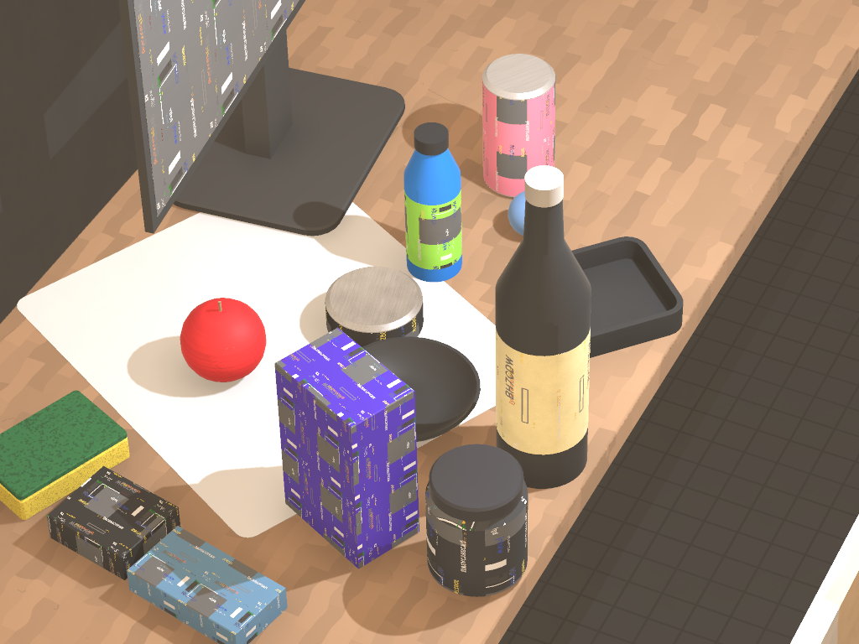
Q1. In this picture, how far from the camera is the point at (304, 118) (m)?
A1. 2.72

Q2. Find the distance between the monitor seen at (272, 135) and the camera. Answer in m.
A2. 2.66

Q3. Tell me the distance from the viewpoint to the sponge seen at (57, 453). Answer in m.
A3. 2.36

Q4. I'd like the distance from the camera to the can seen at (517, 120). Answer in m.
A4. 2.57

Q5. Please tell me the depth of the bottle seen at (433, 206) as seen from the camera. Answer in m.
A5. 2.50

